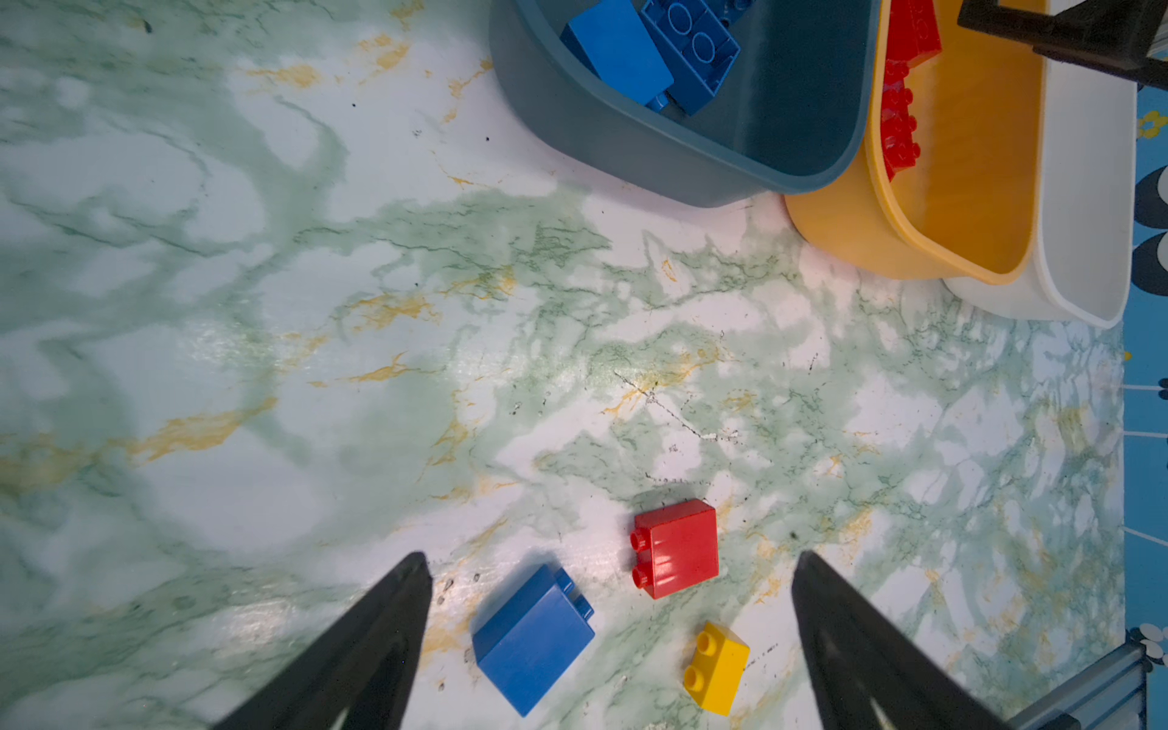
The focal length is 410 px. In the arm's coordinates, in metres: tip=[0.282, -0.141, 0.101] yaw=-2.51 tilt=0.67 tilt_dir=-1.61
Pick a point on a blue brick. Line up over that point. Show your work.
Blue brick: at (537, 632)
Spot straight below the gripper: (509, 475)
Offset right in the picture: about 0.009 m
Offset up in the picture: about -0.056 m
Picture right, in the arm's axes = (cos(yaw), sin(yaw)) = (cos(-2.51), sin(-2.51)) = (-0.807, -0.590)
Picture up, in the arm's axes = (-sin(yaw), cos(yaw)) = (0.590, -0.807)
Move = offset right * picture right + offset up * picture up = 0.009 * (-0.807, -0.590) + (-0.056) * (0.590, -0.807) = (-0.040, 0.040) m
New position = tip + move = (0.282, -0.141) + (-0.040, 0.040) = (0.242, -0.101) m
Length of the move = sqrt((-0.040)^2 + 0.040^2) = 0.057 m
Lined up before moving (within 0.02 m)? 0.057 >= 0.02, so no
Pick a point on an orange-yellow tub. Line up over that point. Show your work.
Orange-yellow tub: at (946, 221)
Spot straight below the gripper: (509, 475)
Offset right in the picture: about 0.297 m
Offset up in the picture: about 0.135 m
Picture right, in the arm's axes = (cos(yaw), sin(yaw)) = (cos(-2.51), sin(-2.51)) = (-0.807, -0.590)
Picture up, in the arm's axes = (-sin(yaw), cos(yaw)) = (0.590, -0.807)
Move = offset right * picture right + offset up * picture up = 0.297 * (-0.807, -0.590) + 0.135 * (0.590, -0.807) = (-0.160, -0.284) m
New position = tip + move = (0.282, -0.141) + (-0.160, -0.284) = (0.122, -0.425) m
Length of the move = sqrt((-0.160)^2 + (-0.284)^2) = 0.326 m
Lined up before moving (within 0.02 m)? 0.326 >= 0.02, so no
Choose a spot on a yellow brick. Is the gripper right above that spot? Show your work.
Yellow brick: at (715, 670)
Spot straight below the gripper: (509, 475)
Offset right in the picture: about 0.100 m
Offset up in the picture: about -0.098 m
Picture right, in the arm's axes = (cos(yaw), sin(yaw)) = (cos(-2.51), sin(-2.51)) = (-0.807, -0.590)
Picture up, in the arm's axes = (-sin(yaw), cos(yaw)) = (0.590, -0.807)
Move = offset right * picture right + offset up * picture up = 0.100 * (-0.807, -0.590) + (-0.098) * (0.590, -0.807) = (-0.139, 0.020) m
New position = tip + move = (0.282, -0.141) + (-0.139, 0.020) = (0.143, -0.121) m
Length of the move = sqrt((-0.139)^2 + 0.020^2) = 0.140 m
Lined up (within 0.02 m)? 0.140 >= 0.02, so no
